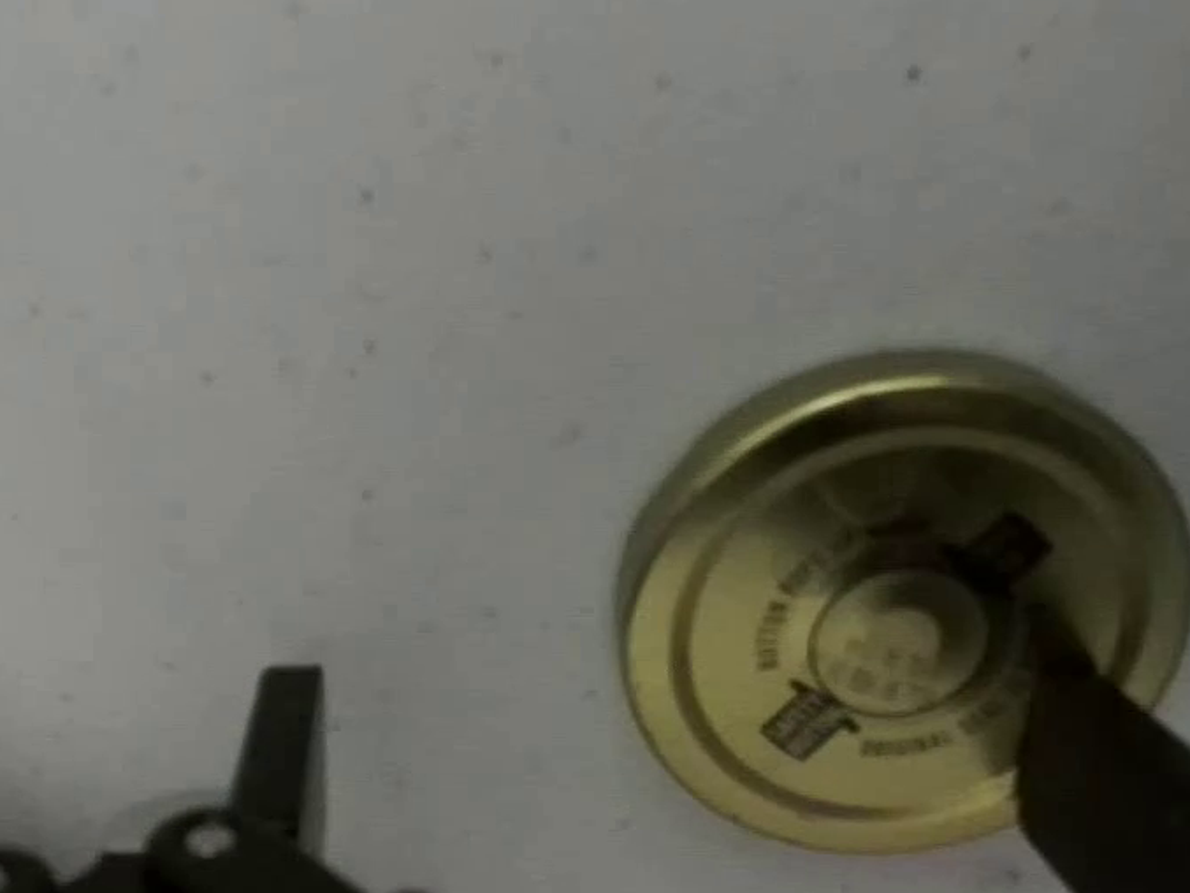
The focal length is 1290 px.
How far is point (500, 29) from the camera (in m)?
0.13
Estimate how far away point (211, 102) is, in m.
0.14
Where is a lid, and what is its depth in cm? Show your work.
Position in the image: (911, 494)
Edges: (680, 779), (1102, 419)
Size in the image = √((1102 − 680)² + (779 − 419)²) = 555 px
Physical size ≈ 6.5 cm
Distance = focal length × physical size ÷ size in the image = 1290 × 6.5 ÷ 555 = 15.1 cm
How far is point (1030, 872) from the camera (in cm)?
17.8
